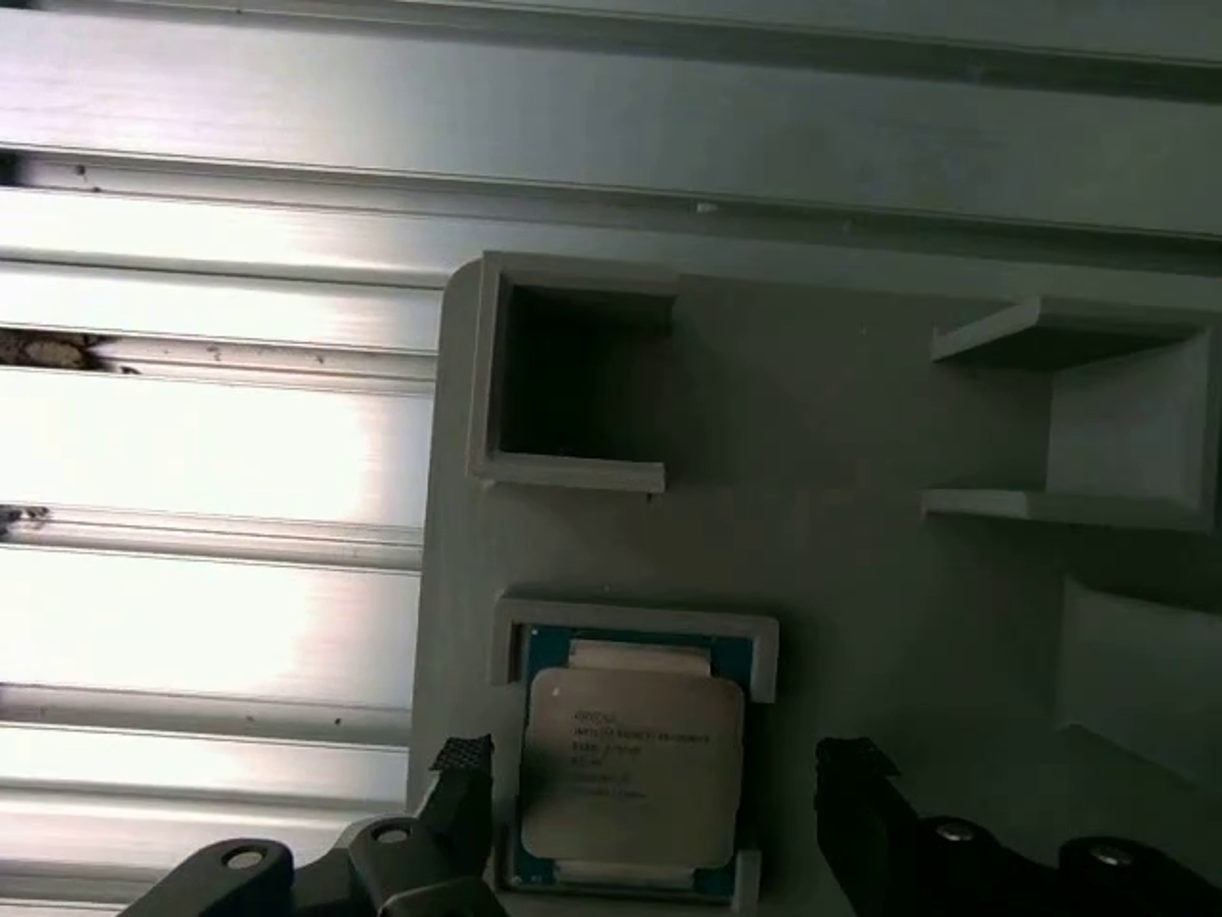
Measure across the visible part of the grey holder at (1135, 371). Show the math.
Actual span ≈ 3.8 cm
Edges: (1067, 521), (1081, 302)
Apparent span = sqrt((1081 - 1067)^2 + (521 - 302)^2) = 219 px
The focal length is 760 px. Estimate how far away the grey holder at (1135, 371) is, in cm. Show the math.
Distance = focal length * actual span / apparent span = 760 * 3.8 / 219 = 13.2 cm
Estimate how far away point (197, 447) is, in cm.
16.8
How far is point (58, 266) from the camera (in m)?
0.169
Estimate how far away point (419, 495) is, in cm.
16.9
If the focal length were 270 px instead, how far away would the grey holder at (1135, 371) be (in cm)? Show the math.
Distance = focal length * actual span / apparent span = 270 * 3.8 / 219 = 4.7 cm
